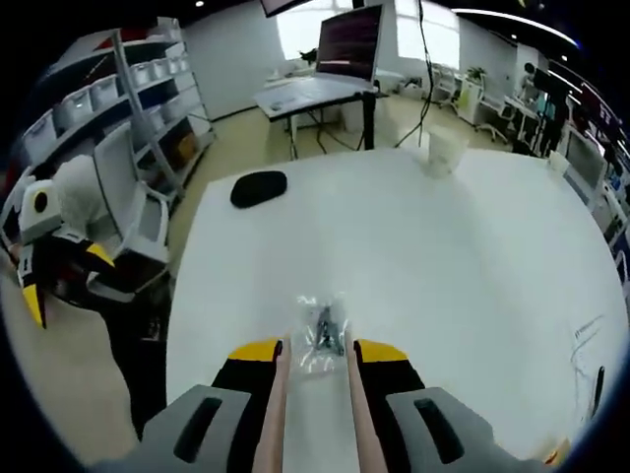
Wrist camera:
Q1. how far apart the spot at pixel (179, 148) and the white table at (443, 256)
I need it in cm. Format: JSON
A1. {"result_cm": 251.0}

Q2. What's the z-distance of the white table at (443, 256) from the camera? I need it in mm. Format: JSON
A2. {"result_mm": 230}

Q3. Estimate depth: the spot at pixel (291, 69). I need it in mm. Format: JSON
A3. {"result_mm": 1624}

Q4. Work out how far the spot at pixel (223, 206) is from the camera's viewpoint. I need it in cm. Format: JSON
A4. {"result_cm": 34.1}

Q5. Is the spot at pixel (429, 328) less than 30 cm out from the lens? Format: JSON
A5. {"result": true}

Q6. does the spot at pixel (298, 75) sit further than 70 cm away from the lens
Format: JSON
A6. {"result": true}

